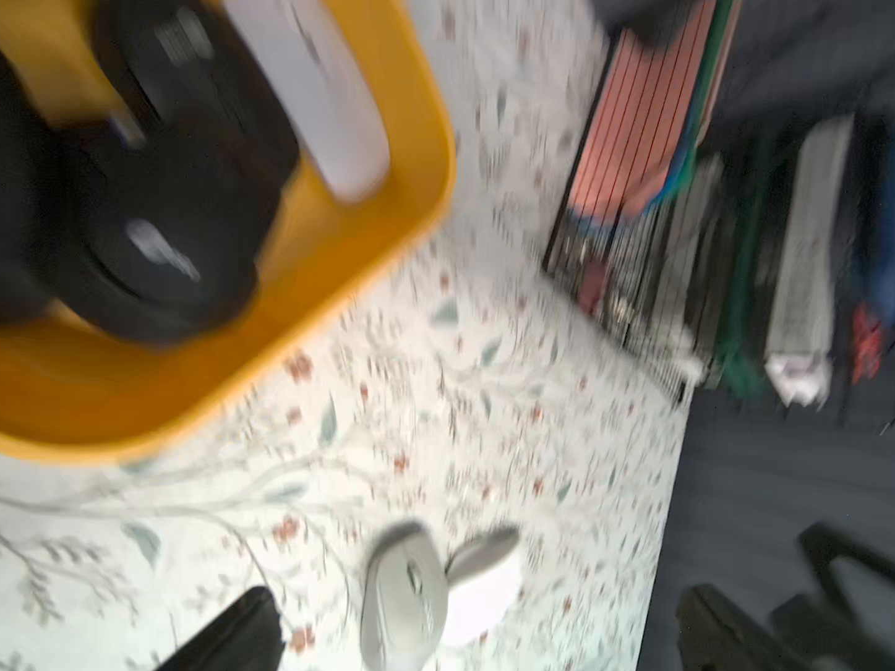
[request] Need to align with the matte black computer mouse at (172, 55): what's my horizontal and vertical correction?
[reply] left 13.1 cm; up 12.1 cm
[request] Camera view: the grey mouse at (403, 614) left or right of the gripper?
[reply] left
[request] how far away is the grey mouse at (403, 614) from the camera in this shot
[reply] 29.1 cm
[request] would 6.9 cm of forward travel leave the gripper short of the matte black computer mouse at (172, 55)
Answer yes or no.
[reply] yes
